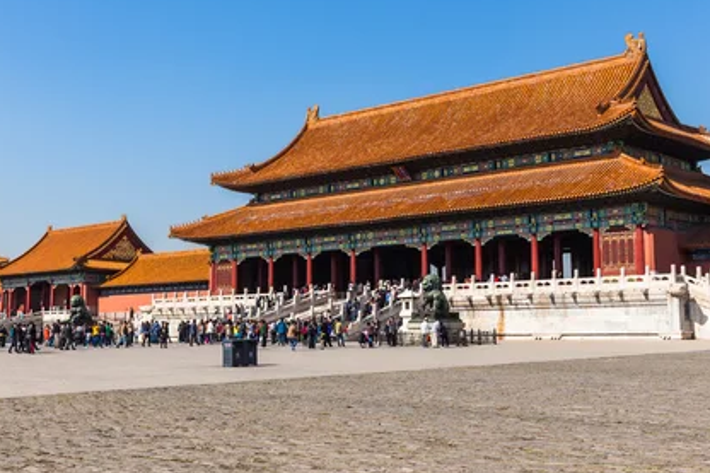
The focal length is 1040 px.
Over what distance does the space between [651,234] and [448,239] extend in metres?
11.1

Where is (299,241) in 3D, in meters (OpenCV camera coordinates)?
(-3.25, 0.30, 60.55)

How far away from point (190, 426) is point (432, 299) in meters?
27.4

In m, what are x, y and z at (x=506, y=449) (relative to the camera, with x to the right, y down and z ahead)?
(1.55, 2.19, 10.74)

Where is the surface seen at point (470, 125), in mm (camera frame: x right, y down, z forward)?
(6581, -6341, 59114)

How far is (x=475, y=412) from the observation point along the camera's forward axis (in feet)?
47.7

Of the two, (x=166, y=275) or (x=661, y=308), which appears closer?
(x=661, y=308)

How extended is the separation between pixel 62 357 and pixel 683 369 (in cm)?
2144

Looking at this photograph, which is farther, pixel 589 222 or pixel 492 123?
pixel 492 123

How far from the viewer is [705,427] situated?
1242cm

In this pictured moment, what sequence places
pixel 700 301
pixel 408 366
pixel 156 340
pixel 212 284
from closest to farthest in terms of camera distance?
pixel 408 366, pixel 700 301, pixel 156 340, pixel 212 284

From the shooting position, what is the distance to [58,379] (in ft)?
74.6

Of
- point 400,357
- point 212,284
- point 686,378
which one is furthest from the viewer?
point 212,284

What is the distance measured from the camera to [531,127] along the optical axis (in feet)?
179

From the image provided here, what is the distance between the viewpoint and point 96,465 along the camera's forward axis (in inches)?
390

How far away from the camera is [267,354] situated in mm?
35179

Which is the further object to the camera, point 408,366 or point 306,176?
point 306,176

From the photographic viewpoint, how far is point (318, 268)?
6487 centimetres

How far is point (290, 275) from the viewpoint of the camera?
6504 cm

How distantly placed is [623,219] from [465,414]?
116ft

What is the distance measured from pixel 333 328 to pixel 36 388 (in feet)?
84.7

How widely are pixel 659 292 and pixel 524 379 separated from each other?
23585mm

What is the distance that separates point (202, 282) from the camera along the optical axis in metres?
68.0
